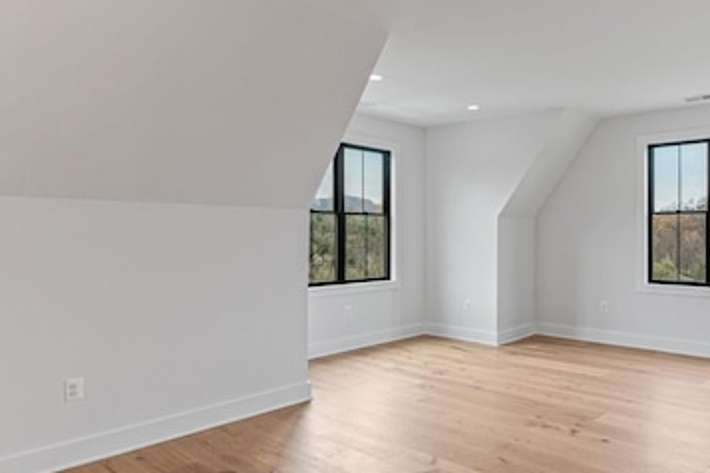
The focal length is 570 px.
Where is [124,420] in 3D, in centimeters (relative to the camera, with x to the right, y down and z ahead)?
(-125, 102, 334)

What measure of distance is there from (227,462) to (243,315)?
102cm

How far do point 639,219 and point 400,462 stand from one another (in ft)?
12.9

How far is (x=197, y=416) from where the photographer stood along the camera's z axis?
3598 millimetres

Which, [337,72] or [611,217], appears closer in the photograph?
[337,72]

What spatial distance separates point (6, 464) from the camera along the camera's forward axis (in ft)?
9.73

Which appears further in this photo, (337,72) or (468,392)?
(468,392)

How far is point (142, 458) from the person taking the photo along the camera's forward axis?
320cm

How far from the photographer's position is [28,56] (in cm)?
251

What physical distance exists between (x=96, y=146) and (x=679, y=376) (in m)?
4.39

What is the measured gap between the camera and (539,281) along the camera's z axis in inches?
252

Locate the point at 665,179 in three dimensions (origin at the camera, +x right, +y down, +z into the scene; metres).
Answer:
(3.14, -0.58, 5.41)

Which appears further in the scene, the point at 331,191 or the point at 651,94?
the point at 331,191

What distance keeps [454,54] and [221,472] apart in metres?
2.84

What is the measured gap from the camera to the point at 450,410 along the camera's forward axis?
3755 mm

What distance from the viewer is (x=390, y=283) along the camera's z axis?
6241 mm

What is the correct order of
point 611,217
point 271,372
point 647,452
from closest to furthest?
1. point 647,452
2. point 271,372
3. point 611,217

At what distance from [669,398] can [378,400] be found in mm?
2077

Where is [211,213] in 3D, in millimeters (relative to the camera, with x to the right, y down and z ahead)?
(-851, -134, 3695)

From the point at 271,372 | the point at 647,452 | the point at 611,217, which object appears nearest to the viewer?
the point at 647,452

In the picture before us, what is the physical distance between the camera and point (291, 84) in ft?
10.5

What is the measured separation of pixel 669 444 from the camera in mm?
2951

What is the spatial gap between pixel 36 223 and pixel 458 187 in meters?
4.21
